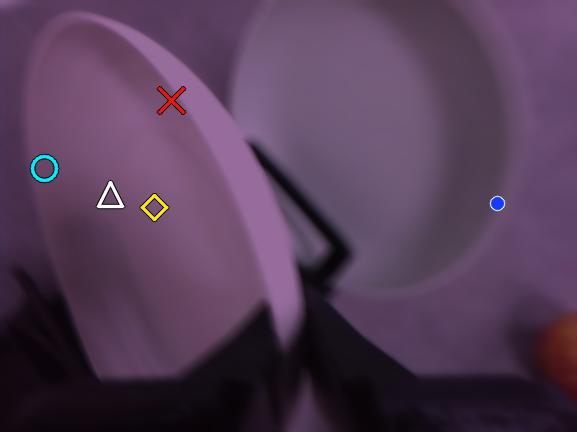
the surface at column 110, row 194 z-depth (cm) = 20.1
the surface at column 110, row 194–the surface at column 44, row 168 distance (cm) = 4.4
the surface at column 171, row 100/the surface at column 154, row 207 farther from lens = surface at column 154, row 207
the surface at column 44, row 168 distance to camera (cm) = 21.3
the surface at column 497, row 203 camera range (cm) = 20.7
